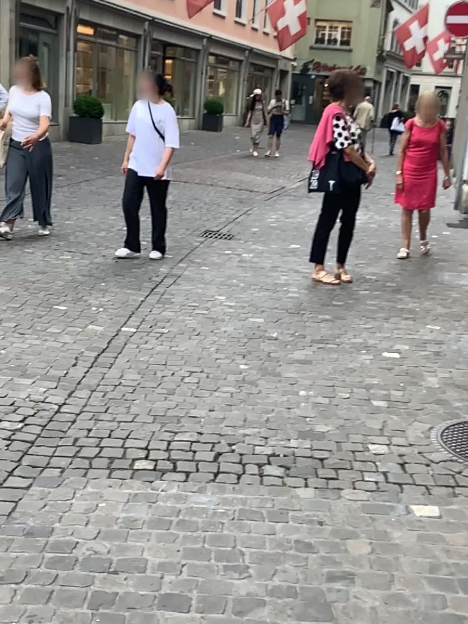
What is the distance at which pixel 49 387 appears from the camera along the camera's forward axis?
433 centimetres

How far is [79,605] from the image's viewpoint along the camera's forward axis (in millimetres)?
2495

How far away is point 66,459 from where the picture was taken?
3507 mm

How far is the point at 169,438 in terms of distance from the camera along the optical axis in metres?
3.78

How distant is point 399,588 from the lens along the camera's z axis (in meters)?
2.68

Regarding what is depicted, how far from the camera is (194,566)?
2.74 meters

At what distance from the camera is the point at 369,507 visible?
3246 millimetres

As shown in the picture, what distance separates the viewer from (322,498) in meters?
3.30
